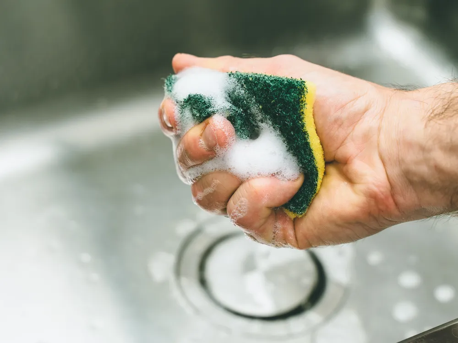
Give the depth of the drain cover near x=257, y=283 relative to the camera.
=> The drain cover near x=257, y=283 has a depth from the camera of 0.435 m.
Does the sponge near x=254, y=123 measure less than 0.1 m from side to side?
=> Yep
please estimate depth for the sponge near x=254, y=123
=> The camera is separated from the sponge near x=254, y=123 by 0.358 m.
How long is the drain cover near x=257, y=283 physically?
=> Along its longest axis, the drain cover near x=257, y=283 measures 0.106 m.
